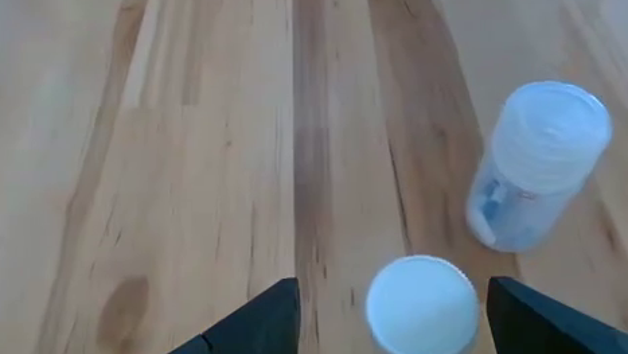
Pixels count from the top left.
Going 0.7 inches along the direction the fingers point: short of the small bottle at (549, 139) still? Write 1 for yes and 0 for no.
1
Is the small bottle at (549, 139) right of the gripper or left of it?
Right, that's it.
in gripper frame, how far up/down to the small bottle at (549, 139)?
Move the gripper 1.3 inches up.
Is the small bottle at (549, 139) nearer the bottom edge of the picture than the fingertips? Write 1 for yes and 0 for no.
0.
